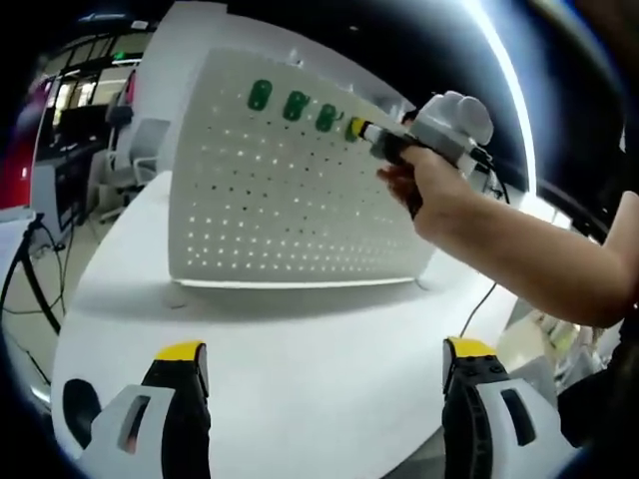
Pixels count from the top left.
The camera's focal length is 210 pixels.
Compute the depth of the white table at (x=300, y=339) in camera coordinates. Use centimetres. Roughly is fine. Reply in plain English. Answer: Approximately 31cm.
From this vantage point, how far off is the surface at (x=451, y=199), in centimetres? Roughly is fine. Reply in plain English. Answer: Roughly 15cm.
closer to camera: the surface at (x=338, y=222) or the white pegboard at (x=290, y=200)? Reply in plain English. Answer: That would be the white pegboard at (x=290, y=200).
The surface at (x=254, y=292) vs the surface at (x=204, y=339): is the first one farther from the camera? Answer: Yes.
Which sits further from the lens, the surface at (x=269, y=325) or the surface at (x=150, y=189)? Reply in plain English. Answer: Probably the surface at (x=150, y=189).
